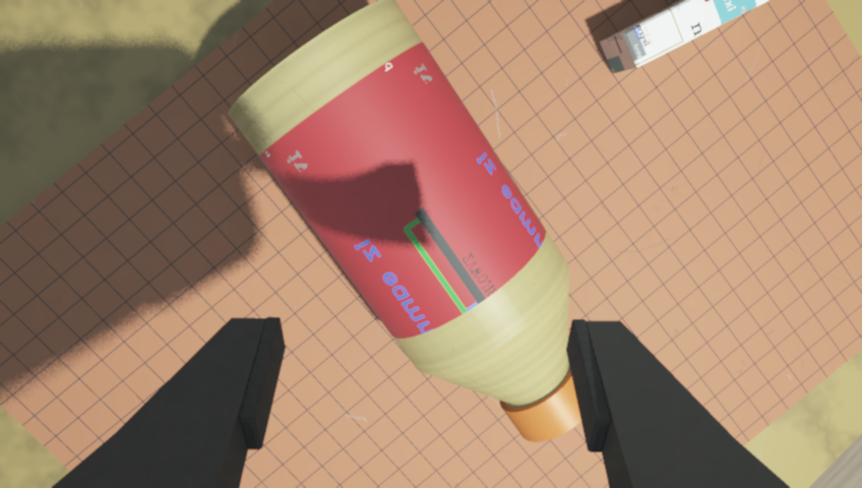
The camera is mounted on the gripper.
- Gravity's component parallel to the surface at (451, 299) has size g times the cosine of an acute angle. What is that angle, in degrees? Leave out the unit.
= 76
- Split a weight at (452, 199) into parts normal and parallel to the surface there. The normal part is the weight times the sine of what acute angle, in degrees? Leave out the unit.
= 74
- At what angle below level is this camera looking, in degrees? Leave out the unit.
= 79
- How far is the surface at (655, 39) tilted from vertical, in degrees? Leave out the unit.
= 90
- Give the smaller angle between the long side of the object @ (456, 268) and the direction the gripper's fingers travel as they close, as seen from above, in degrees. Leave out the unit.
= 55
